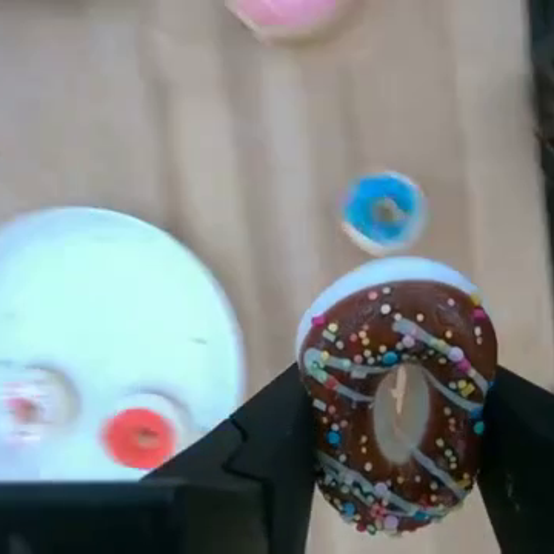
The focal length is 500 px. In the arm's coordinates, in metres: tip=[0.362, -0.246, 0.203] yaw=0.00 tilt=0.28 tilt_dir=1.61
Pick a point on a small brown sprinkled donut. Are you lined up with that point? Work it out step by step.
Small brown sprinkled donut: pixel (399, 403)
Where the gripper would land: (385, 368)
Gap right in the picture ≈ 0.001 m
Gap up in the picture ≈ -0.001 m
Picture right, in the arm's axes = (cos(yaw), sin(yaw)) = (cos(0.00), sin(0.00)) = (1.000, 0.000)
Picture up, in the arm's axes = (-sin(yaw), cos(yaw)) = (0.000, 1.000)
Move = gap right × picture right + gap up × picture up = 0.001 × (1.000, 0.000) + (-0.001) × (0.000, 1.000) = (0.001, -0.001) m
Goal = tip + move = (0.362, -0.246) + (0.001, -0.001) = (0.363, -0.247) m
Distance to move = √(0.001² + (-0.001)²) = 0.001 m
Lined up (within 0.02 m)? 0.001 < 0.02, so yes
